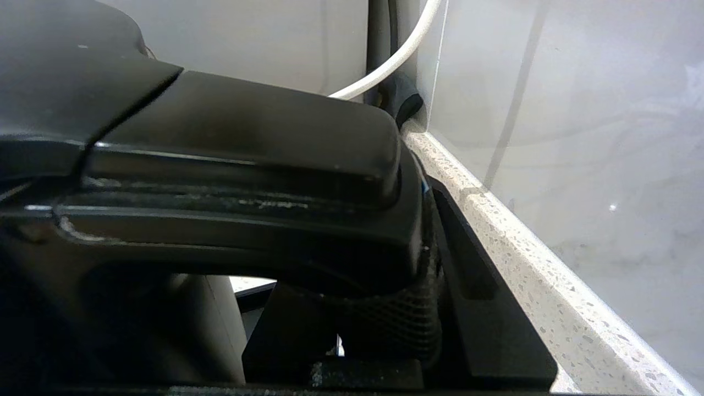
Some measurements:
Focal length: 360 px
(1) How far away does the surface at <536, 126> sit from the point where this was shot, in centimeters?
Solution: 21.5
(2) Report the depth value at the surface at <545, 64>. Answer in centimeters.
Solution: 20.0
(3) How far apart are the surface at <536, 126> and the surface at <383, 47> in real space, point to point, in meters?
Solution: 0.205
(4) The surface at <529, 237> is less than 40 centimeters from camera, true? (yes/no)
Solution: Yes.
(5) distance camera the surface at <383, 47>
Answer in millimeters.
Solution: 366
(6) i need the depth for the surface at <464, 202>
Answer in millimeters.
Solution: 281
